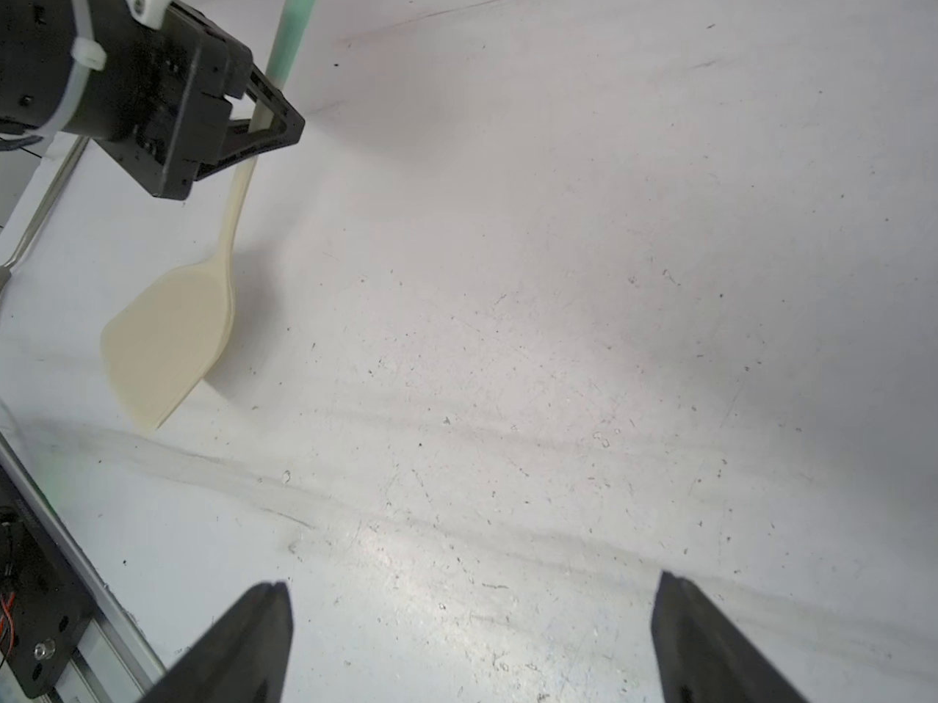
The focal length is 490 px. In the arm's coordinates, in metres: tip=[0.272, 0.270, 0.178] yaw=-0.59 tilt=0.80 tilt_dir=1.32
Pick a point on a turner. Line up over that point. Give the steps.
Turner: at (166, 338)
Spot straight below the gripper: (575, 531)
Error right in the picture ≈ -0.245 m
Error up in the picture ≈ 0.101 m
Picture right, in the arm's axes = (cos(yaw), sin(yaw)) = (cos(-0.59), sin(-0.59)) = (0.831, -0.556)
Picture up, in the arm's axes = (-sin(yaw), cos(yaw)) = (0.556, 0.831)
Move = error right × picture right + error up × picture up = -0.245 × (0.831, -0.556) + 0.101 × (0.556, 0.831) = (-0.147, 0.220) m
Target = tip + move = (0.272, 0.270) + (-0.147, 0.220) = (0.125, 0.490) m
Distance to move = √((-0.147)² + 0.220²) = 0.265 m
Lined up to begin with (within 0.02 m)? 0.265 ≥ 0.02, so no
